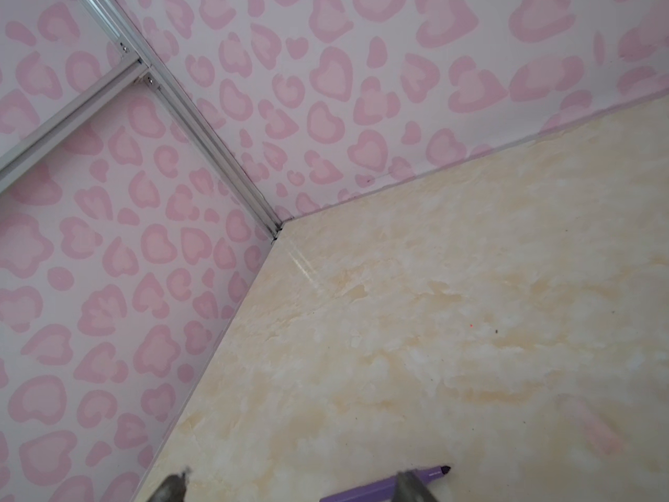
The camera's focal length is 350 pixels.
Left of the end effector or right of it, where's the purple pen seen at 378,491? Right
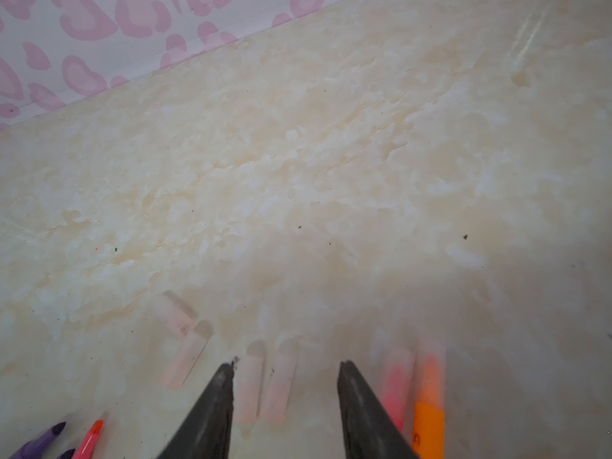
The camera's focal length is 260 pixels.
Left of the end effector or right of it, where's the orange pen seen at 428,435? Right
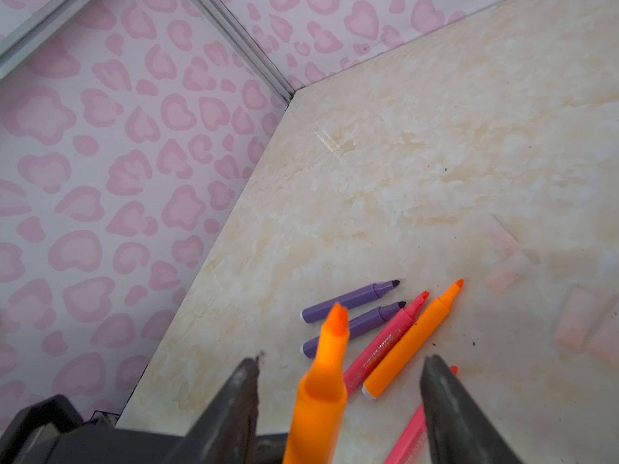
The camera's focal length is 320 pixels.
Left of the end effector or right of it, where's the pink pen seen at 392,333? Right
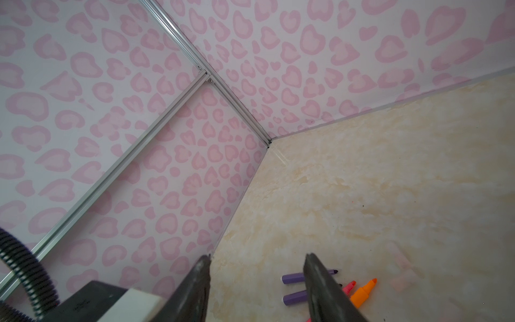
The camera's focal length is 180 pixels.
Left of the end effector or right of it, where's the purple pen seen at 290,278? Right
